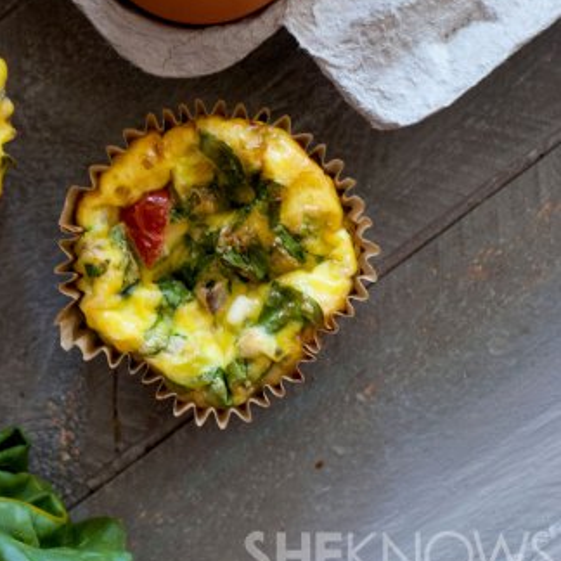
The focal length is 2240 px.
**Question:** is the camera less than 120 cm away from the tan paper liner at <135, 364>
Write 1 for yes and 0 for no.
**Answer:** 1

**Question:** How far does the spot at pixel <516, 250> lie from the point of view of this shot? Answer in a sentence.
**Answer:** The z-distance from the camera to the spot at pixel <516, 250> is 48.8 cm.

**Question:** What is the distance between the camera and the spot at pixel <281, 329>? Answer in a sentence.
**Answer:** The spot at pixel <281, 329> appears at a camera distance of 45.3 cm.

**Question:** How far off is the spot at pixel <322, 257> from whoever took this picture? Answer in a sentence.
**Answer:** The scene depth at the spot at pixel <322, 257> is 45.3 cm.

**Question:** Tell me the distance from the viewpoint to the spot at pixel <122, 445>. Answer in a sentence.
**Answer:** The spot at pixel <122, 445> lies at roughly 48.7 cm from the camera.

